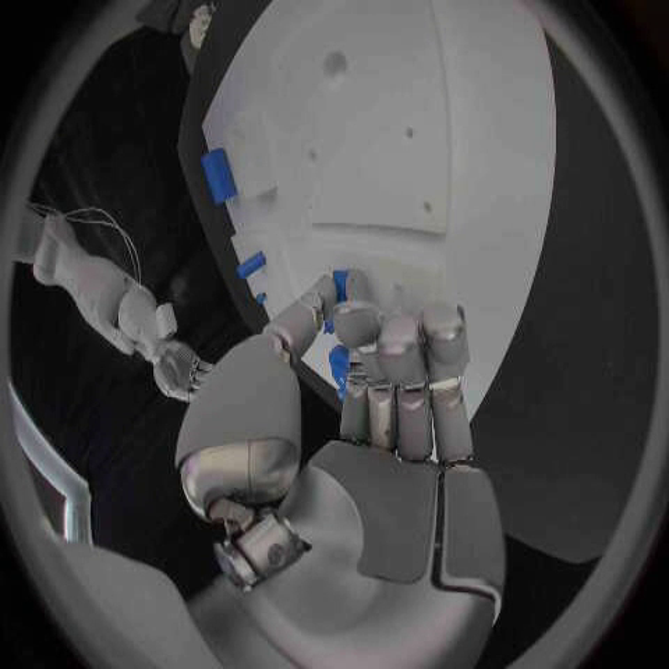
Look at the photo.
Any idea how far the point at <492, 283> is from the small blue peg at <339, 371>?
[A] 17.3 centimeters [B] 7.9 centimeters
=> A
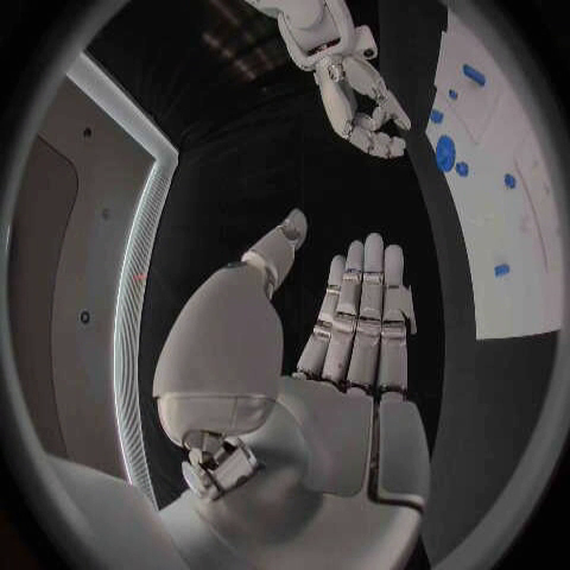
Any idea how far the point at <223, 254> is from the point at <153, 329>?
[A] 27.6 centimeters [B] 113.6 centimeters [C] 56.0 centimeters
=> C
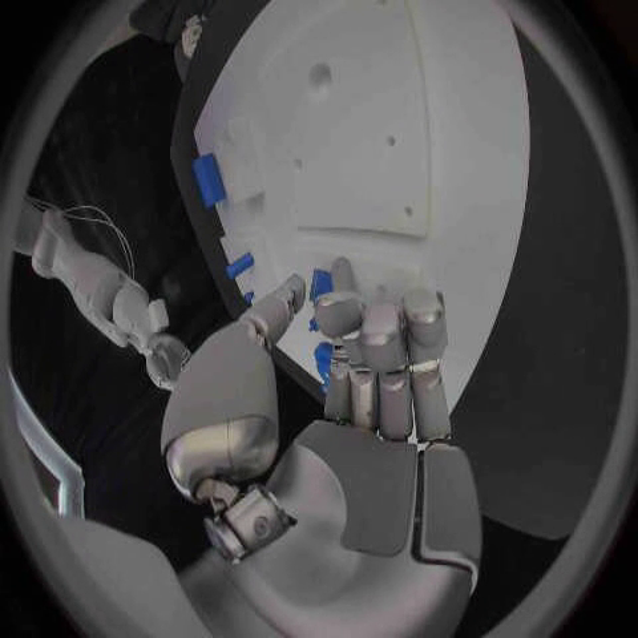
Any idea how far the point at <311, 364> is from the point at <382, 193>?
[A] 90.2 centimeters [B] 46.9 centimeters [C] 24.4 centimeters
=> C
